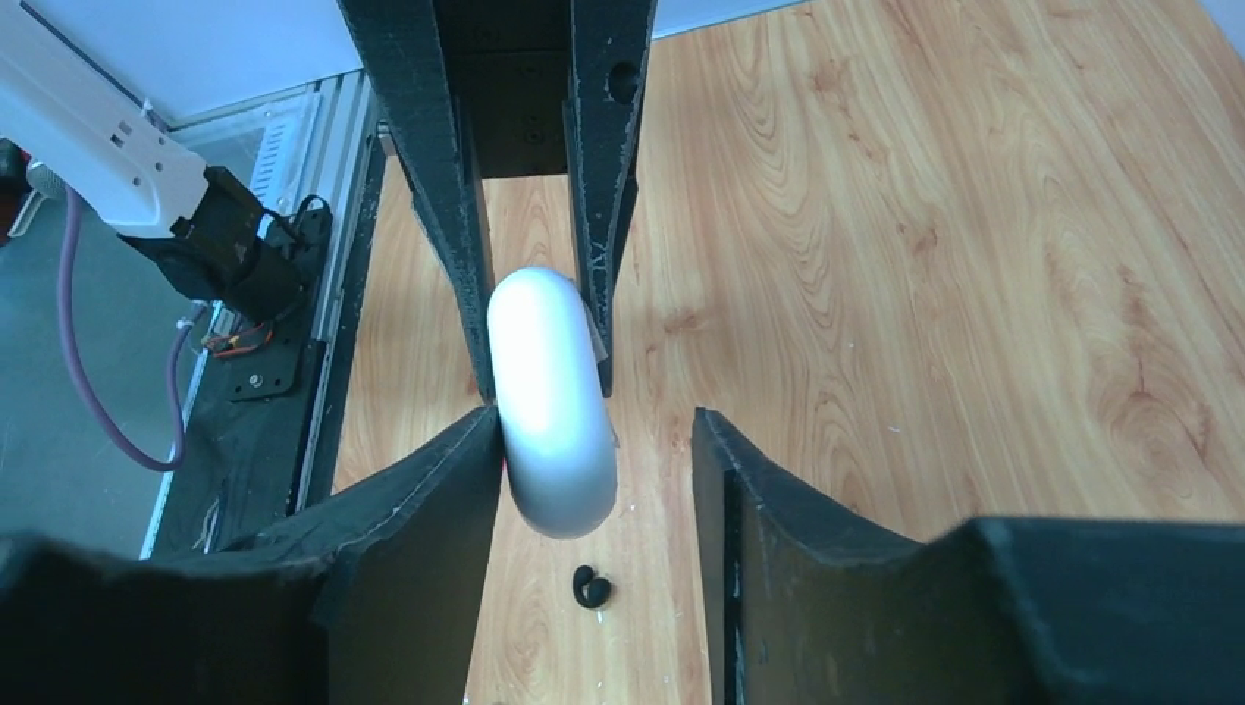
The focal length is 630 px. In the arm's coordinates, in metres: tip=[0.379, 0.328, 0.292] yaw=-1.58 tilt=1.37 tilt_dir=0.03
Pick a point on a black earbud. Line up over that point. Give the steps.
Black earbud: pixel (589, 586)
Spot straight below the gripper: (591, 425)
Offset right in the image ≈ -0.068 m
Offset up in the image ≈ 0.000 m
Image right, in the arm's axes = (cos(yaw), sin(yaw)) = (cos(-1.58), sin(-1.58)) = (-0.009, -1.000)
Image up, in the arm's axes = (-sin(yaw), cos(yaw)) = (1.000, -0.009)
Move = offset right × image right + offset up × image up = -0.068 × (-0.009, -1.000) + 0.000 × (1.000, -0.009) = (0.001, 0.068) m
New position = tip + move = (0.379, 0.328) + (0.001, 0.068) = (0.380, 0.396) m
Distance to move = √(0.001² + 0.068²) = 0.068 m
Already lined up (within 0.02 m)? 0.068 ≥ 0.02, so no
